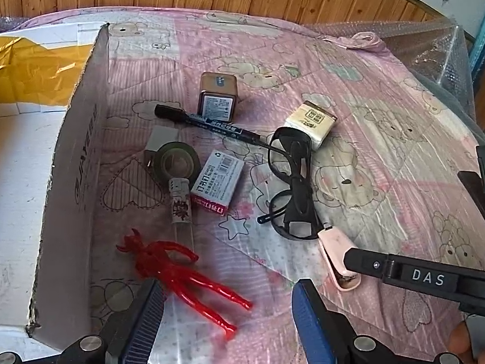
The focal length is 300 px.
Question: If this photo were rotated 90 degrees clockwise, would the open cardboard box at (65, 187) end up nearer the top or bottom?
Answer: Top

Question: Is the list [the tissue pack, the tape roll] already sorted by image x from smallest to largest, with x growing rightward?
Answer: No

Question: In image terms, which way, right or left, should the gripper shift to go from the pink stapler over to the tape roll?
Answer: Left

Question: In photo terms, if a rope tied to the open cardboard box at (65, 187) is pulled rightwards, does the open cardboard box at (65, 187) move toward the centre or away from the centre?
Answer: Toward the centre

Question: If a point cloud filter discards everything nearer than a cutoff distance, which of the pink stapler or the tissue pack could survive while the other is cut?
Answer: The tissue pack

